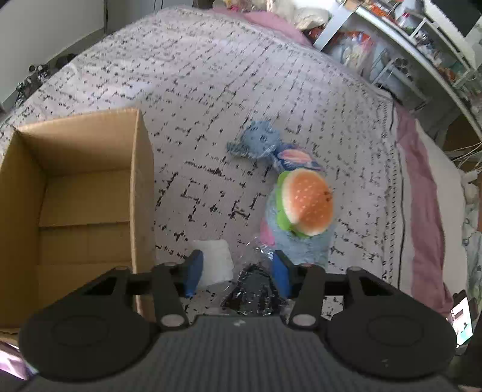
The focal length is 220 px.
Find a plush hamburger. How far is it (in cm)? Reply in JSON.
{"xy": [303, 194], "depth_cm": 17.8}
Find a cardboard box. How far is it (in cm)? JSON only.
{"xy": [77, 177], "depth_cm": 22.0}
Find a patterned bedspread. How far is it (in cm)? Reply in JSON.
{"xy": [199, 74], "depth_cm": 35.2}
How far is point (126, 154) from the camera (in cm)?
21.9
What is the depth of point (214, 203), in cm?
25.2
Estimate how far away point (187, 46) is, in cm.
39.1
